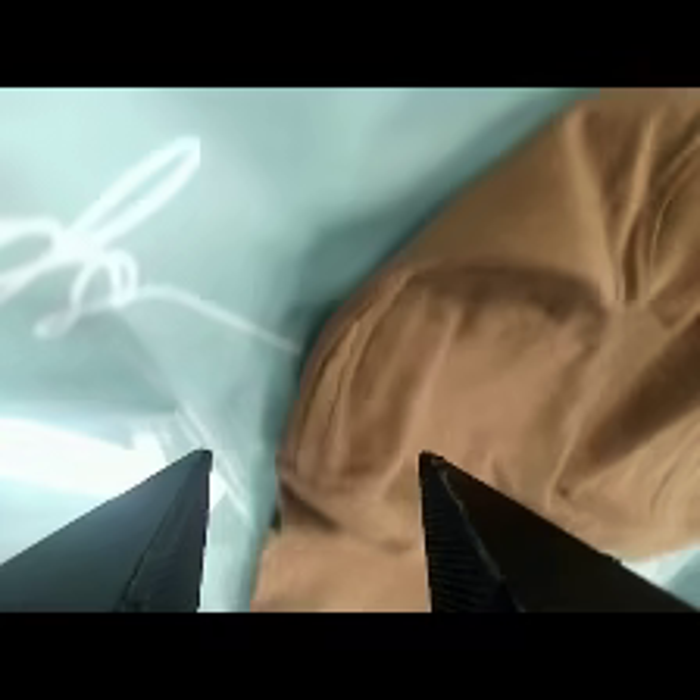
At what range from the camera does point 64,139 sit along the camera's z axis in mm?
133

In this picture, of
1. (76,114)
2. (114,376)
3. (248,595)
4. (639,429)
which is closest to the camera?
(76,114)

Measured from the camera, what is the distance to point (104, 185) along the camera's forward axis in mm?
141

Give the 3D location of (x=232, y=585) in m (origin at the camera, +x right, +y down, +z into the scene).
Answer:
(-0.030, 0.073, 0.245)

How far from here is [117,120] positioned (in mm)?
136

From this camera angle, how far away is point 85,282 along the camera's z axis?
0.15m

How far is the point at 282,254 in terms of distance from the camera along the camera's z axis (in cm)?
17.8

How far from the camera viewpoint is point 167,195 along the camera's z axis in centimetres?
15.0

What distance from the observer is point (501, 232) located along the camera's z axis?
206mm

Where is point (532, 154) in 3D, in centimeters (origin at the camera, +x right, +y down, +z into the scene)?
(5.6, -5.6, 20.2)

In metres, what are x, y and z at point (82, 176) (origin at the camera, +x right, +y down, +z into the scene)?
(-0.045, -0.034, 0.139)

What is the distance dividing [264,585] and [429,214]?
13.5 cm

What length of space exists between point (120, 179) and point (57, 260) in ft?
0.07

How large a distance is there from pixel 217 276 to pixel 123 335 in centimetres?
2.5

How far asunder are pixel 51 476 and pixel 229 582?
0.291 feet

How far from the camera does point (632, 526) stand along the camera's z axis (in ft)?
1.20

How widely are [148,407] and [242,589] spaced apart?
9.8 cm

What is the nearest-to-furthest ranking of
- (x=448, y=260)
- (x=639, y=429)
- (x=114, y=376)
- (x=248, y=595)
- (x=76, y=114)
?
(x=76, y=114), (x=114, y=376), (x=448, y=260), (x=248, y=595), (x=639, y=429)

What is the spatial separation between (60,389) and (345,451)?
0.09 metres

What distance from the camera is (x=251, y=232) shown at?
169 millimetres

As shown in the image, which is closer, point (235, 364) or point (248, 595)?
point (235, 364)

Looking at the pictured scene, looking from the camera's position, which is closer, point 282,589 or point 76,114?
point 76,114
